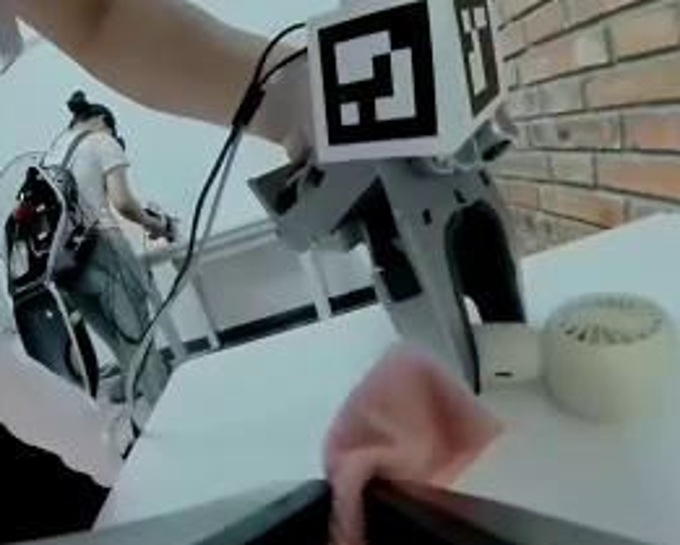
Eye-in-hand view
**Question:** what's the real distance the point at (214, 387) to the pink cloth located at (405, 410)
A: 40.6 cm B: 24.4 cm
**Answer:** B

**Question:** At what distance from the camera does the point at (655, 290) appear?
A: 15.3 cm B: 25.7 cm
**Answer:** B

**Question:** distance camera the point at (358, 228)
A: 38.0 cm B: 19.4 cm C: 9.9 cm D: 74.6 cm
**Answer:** B

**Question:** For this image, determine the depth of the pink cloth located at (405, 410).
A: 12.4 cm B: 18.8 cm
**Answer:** A

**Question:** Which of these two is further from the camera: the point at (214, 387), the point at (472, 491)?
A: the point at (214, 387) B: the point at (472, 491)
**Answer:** A

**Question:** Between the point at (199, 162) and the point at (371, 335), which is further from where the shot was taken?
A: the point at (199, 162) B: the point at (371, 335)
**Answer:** A

